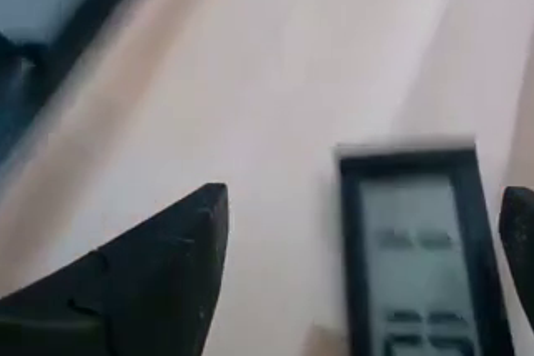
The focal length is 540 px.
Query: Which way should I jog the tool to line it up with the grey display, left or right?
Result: right
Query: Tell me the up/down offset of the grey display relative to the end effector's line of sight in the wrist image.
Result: down 2.6 cm
